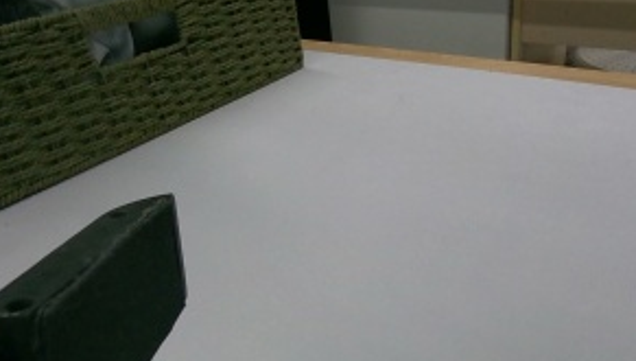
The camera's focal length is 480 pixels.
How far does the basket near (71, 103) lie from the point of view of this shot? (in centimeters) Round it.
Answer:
Around 39 cm
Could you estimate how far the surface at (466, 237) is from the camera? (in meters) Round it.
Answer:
Around 0.26 m
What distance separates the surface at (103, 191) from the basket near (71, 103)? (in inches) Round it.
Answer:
Around 3 in
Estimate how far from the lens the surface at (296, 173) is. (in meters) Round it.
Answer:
Around 0.35 m
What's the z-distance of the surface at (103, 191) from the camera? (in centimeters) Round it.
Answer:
Around 38 cm
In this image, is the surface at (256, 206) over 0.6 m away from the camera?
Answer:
Nope
